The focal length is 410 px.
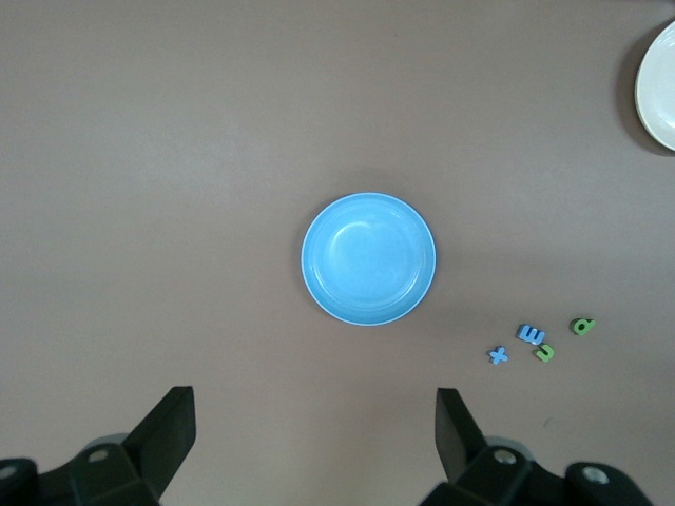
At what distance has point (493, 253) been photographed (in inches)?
25.00

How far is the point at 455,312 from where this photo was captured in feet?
2.121

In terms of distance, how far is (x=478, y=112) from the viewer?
0.609 metres

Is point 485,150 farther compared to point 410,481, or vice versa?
point 410,481

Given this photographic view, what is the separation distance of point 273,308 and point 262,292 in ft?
0.101

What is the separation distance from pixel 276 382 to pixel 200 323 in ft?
0.504

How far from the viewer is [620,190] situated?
626 millimetres

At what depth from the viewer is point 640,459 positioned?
2.239ft

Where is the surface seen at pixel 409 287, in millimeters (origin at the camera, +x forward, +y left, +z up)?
(625, -105, -45)

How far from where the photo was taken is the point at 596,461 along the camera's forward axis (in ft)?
2.236

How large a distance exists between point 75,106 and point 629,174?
2.767 feet

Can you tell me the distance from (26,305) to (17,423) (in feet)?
0.654

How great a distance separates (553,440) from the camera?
676 millimetres

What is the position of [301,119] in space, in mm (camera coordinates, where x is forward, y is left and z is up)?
(608, 59, 205)

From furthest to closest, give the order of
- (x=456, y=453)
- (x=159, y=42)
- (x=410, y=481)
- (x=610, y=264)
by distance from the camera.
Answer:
1. (x=410, y=481)
2. (x=610, y=264)
3. (x=159, y=42)
4. (x=456, y=453)

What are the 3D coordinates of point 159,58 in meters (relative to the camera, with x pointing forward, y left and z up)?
(0.595, 0.266, 0.292)

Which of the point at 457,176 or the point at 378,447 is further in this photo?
the point at 378,447

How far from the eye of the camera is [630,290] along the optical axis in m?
0.646

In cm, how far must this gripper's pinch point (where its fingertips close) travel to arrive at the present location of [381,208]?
47.4

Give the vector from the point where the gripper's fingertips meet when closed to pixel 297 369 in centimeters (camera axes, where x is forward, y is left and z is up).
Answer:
(49.2, 5.9, -11.8)

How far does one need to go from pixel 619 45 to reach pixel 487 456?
0.719 m

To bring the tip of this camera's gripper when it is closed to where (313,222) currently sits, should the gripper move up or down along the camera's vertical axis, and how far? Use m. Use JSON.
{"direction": "up", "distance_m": 0.113}

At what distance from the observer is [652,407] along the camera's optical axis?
0.672 meters

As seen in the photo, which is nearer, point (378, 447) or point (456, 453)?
point (456, 453)

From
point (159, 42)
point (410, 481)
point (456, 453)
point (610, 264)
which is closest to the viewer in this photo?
point (456, 453)

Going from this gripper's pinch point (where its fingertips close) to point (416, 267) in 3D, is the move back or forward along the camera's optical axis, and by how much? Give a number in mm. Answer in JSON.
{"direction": "forward", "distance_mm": 459}

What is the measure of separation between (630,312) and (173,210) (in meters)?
0.738
